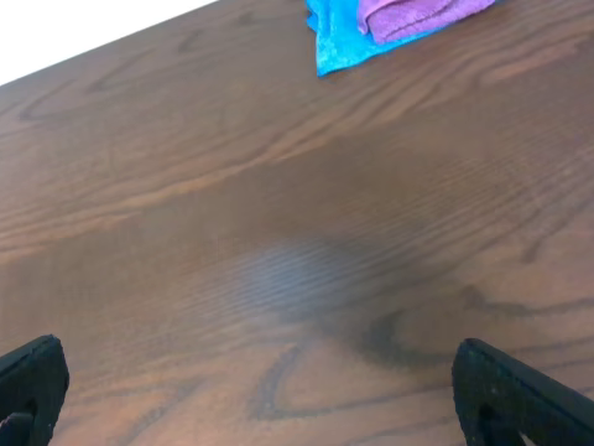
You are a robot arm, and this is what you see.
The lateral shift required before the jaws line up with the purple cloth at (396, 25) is 15.2 centimetres to the right.
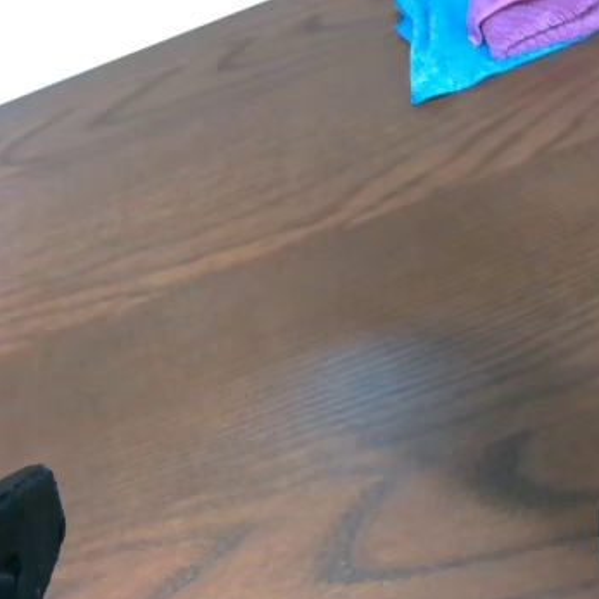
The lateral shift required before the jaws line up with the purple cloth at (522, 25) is 15.1 centimetres to the right.
